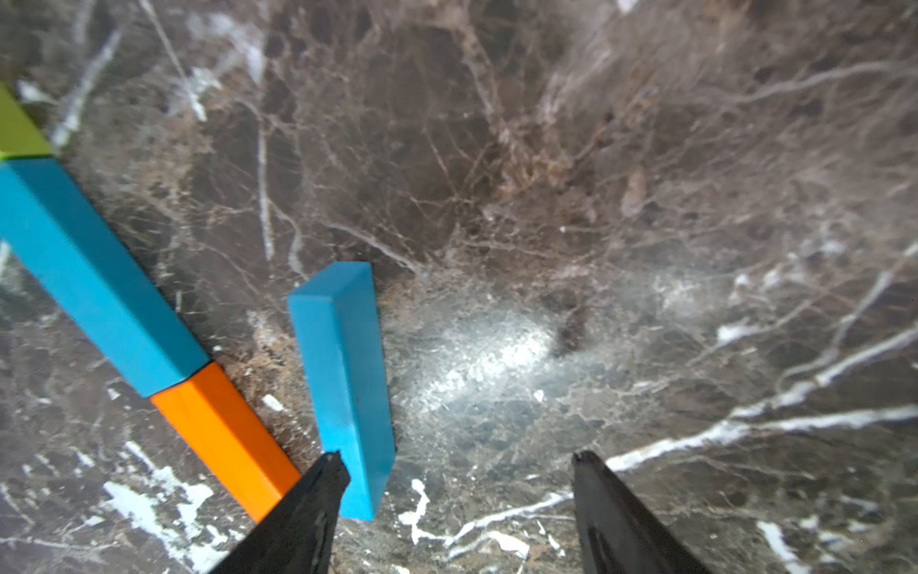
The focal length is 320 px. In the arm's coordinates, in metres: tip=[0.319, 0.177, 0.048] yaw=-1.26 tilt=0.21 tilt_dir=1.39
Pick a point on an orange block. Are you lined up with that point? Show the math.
Orange block: at (202, 405)
Where the gripper would land: (475, 387)
Gap right in the image ≈ -0.117 m
Gap up in the image ≈ -0.013 m
Image right, in the arm's axes = (cos(yaw), sin(yaw)) = (cos(-1.26), sin(-1.26)) = (0.306, -0.952)
Image up, in the arm's axes = (-sin(yaw), cos(yaw)) = (0.952, 0.306)
Move = gap right × image right + gap up × image up = -0.117 × (0.306, -0.952) + (-0.013) × (0.952, 0.306) = (-0.048, 0.107) m
New position = tip + move = (0.319, 0.177) + (-0.048, 0.107) = (0.271, 0.284) m
Length of the move = √((-0.048)² + 0.107²) = 0.117 m
Lined up (within 0.02 m)? 0.117 ≥ 0.02, so no
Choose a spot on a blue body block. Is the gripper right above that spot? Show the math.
Blue body block: at (103, 288)
Where the gripper would land: (475, 387)
Gap right in the image ≈ -0.140 m
Gap up in the image ≈ 0.038 m
Image right, in the arm's axes = (cos(yaw), sin(yaw)) = (cos(-1.26), sin(-1.26)) = (0.306, -0.952)
Image up, in the arm's axes = (-sin(yaw), cos(yaw)) = (0.952, 0.306)
Move = gap right × image right + gap up × image up = -0.140 × (0.306, -0.952) + 0.038 × (0.952, 0.306) = (-0.007, 0.145) m
New position = tip + move = (0.319, 0.177) + (-0.007, 0.145) = (0.312, 0.322) m
Length of the move = √((-0.007)² + 0.145²) = 0.145 m
Lined up (within 0.02 m)? 0.145 ≥ 0.02, so no
